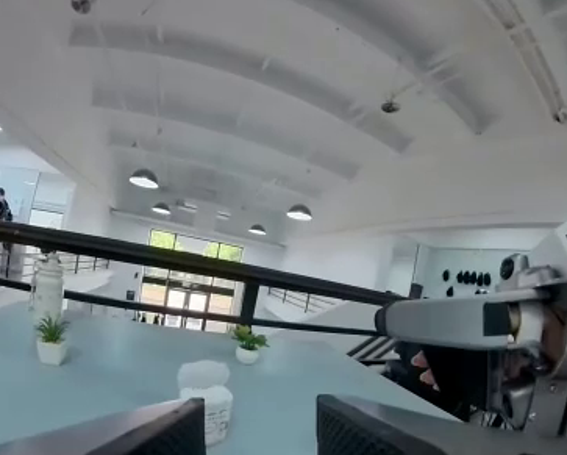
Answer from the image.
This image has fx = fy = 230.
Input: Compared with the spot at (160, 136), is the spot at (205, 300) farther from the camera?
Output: Yes.
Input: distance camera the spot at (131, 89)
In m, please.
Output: 3.62
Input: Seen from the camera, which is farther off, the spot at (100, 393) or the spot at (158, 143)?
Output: spot at (158, 143)
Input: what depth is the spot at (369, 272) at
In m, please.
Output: 4.76
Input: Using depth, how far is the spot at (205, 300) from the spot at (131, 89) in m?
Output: 5.76
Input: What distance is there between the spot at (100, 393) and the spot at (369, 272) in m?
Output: 5.02
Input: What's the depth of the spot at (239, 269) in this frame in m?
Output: 0.92
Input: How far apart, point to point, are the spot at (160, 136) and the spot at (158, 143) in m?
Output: 0.26
